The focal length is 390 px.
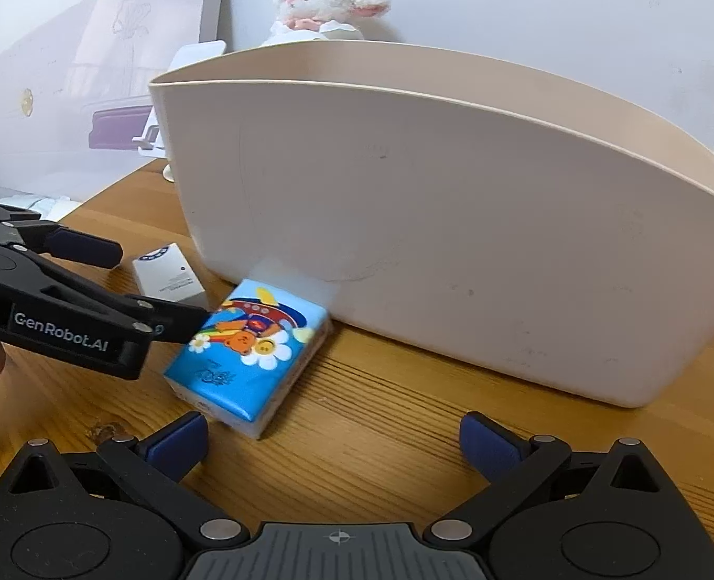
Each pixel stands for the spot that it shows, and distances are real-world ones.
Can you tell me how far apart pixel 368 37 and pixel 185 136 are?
0.480 metres

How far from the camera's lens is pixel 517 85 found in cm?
24.4

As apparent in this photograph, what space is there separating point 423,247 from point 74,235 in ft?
0.667

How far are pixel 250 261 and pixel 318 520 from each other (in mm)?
120

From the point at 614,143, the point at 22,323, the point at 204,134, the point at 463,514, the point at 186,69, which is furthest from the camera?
the point at 614,143

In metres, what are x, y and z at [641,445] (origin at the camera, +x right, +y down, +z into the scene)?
(0.073, 0.037, 0.074)

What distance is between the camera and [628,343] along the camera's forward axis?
12.4 cm

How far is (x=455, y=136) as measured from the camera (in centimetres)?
10.1

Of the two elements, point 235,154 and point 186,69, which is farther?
point 186,69

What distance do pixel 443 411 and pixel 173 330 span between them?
0.409 ft

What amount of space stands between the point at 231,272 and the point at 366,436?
0.109 metres

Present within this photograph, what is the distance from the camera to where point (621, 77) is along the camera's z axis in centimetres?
37.4

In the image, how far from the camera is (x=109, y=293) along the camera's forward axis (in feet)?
0.429

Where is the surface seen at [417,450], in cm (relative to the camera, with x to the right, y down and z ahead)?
(2.4, 6.3, 14.6)

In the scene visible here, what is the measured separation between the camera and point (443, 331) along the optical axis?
0.159 m

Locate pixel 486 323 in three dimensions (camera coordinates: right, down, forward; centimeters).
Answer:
(5.0, 1.2, 14.6)

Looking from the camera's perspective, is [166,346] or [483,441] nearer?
[483,441]

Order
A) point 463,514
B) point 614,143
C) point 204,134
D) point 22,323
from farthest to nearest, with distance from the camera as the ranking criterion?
point 614,143 → point 204,134 → point 22,323 → point 463,514

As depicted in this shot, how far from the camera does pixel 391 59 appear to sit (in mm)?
267

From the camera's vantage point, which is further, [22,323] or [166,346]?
[166,346]

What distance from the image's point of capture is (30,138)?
2.618 feet

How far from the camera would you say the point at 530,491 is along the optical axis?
65mm

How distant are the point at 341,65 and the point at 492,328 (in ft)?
0.805
